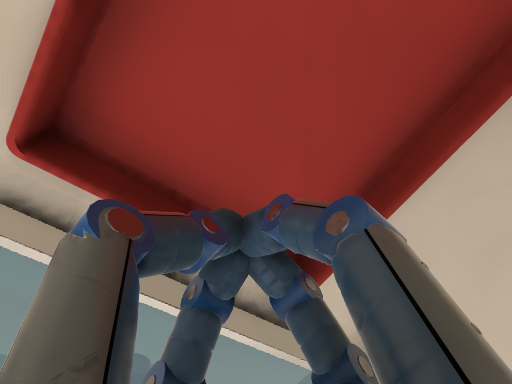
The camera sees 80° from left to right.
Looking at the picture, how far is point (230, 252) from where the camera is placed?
0.393 feet

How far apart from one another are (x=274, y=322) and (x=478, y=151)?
0.955ft

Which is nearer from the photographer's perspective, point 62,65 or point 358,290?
point 358,290

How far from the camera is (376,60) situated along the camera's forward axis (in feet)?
0.81

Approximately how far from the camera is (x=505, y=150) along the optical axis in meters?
0.29

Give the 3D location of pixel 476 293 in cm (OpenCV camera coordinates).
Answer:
(27.5, 12.6, 38.2)

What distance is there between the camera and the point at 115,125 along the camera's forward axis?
0.841 ft

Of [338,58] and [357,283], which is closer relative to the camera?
[357,283]

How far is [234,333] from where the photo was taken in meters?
0.33

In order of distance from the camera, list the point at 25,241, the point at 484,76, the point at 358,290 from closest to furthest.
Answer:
1. the point at 358,290
2. the point at 484,76
3. the point at 25,241

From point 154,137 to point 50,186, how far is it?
0.11 metres

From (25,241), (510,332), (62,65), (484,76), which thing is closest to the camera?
(62,65)

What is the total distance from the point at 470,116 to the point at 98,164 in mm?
298

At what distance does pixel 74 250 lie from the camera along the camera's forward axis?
0.06m

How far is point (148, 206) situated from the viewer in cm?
25.3

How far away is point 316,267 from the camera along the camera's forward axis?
30.1 centimetres

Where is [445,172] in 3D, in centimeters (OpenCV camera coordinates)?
(18.6, -1.9, 30.1)

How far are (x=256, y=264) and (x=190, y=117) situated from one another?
17.0 centimetres

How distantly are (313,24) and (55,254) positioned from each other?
233 mm

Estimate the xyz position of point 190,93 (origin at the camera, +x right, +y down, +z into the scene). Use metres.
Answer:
(-0.053, -0.080, 0.248)

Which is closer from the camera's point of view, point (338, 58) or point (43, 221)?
point (338, 58)

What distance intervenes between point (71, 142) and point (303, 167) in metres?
0.20

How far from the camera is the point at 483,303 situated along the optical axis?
0.39 m
